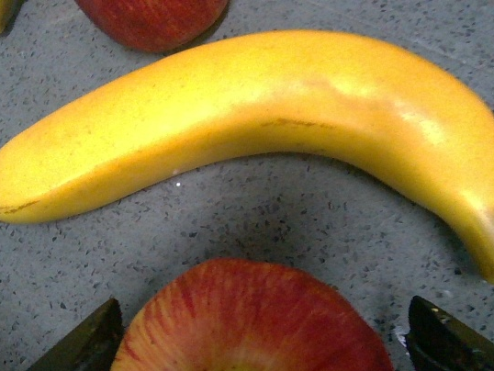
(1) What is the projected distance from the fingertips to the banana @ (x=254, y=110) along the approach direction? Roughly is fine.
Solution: about 0.04m
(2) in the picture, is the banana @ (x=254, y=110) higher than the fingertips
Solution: yes
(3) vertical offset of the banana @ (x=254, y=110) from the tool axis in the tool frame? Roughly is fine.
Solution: 0.04m up
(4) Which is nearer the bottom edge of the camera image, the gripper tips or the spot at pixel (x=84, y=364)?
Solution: the spot at pixel (x=84, y=364)
